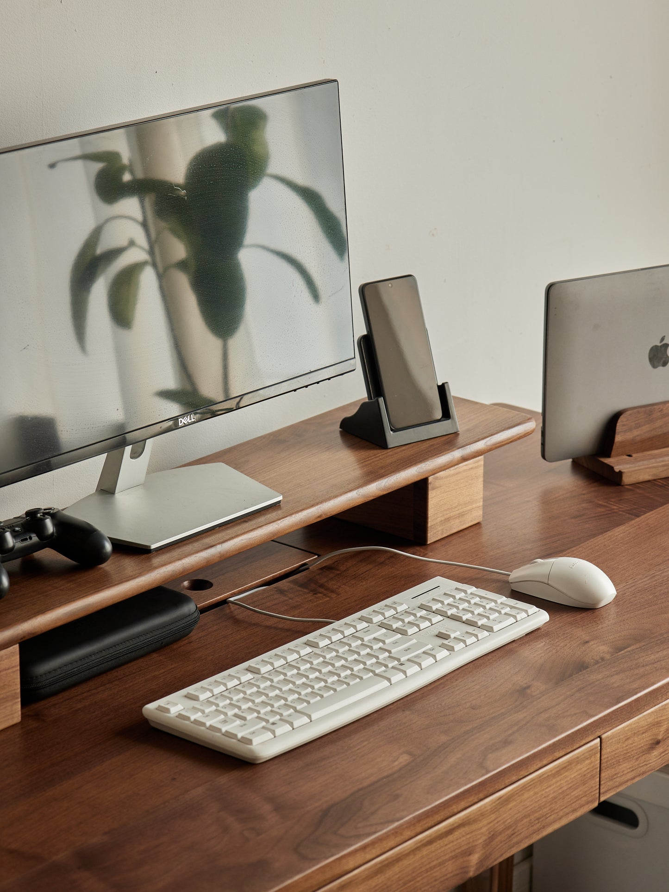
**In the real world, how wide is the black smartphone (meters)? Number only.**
0.06

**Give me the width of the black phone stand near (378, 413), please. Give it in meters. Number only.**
0.10

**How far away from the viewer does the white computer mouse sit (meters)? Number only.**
1.55

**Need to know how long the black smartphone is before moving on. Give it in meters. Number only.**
0.16

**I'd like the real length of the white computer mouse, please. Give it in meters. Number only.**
0.10

